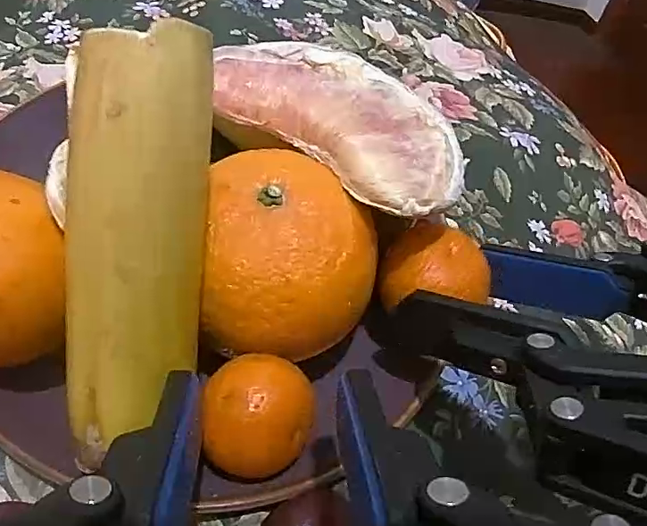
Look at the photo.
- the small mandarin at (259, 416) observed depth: 13 centimeters
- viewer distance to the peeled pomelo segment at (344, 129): 17 centimeters
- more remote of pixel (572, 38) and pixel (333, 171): pixel (572, 38)
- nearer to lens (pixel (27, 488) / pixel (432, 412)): pixel (27, 488)
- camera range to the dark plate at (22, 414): 14 centimeters
